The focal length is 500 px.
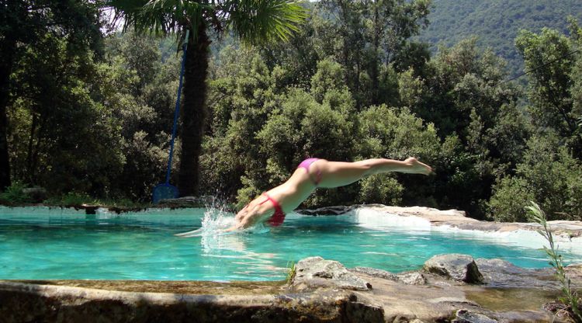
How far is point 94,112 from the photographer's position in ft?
52.1

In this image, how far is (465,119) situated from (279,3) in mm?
16167

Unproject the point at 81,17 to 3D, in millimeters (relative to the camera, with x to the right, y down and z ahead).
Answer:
(-6012, -4123, 14234)

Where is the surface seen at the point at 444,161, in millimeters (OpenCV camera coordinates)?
(6717, 17, 21781)

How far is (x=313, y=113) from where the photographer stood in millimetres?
16703

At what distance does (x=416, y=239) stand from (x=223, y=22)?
8.37 meters

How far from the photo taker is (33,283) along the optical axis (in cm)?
286

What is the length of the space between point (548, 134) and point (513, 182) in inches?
211

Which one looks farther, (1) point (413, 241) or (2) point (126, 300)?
(1) point (413, 241)

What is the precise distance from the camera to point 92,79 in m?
16.5

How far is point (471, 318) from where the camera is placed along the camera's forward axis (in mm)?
3227

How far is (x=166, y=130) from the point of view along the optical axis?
2395 centimetres

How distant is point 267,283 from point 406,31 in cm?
2635

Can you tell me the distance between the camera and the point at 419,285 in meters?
4.36

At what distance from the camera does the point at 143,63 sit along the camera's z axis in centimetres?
2934

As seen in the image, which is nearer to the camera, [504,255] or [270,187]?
[504,255]

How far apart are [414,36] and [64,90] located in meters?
23.5

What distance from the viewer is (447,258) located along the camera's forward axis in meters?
4.98

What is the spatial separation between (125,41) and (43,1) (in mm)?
17251

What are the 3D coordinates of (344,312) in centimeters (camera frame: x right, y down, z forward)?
(31, 88, 288)

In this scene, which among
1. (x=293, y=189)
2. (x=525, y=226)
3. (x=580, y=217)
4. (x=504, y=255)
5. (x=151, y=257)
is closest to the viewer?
(x=293, y=189)

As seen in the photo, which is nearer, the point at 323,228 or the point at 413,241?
the point at 413,241

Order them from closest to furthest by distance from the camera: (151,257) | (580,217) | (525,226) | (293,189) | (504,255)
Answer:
(293,189), (151,257), (504,255), (525,226), (580,217)
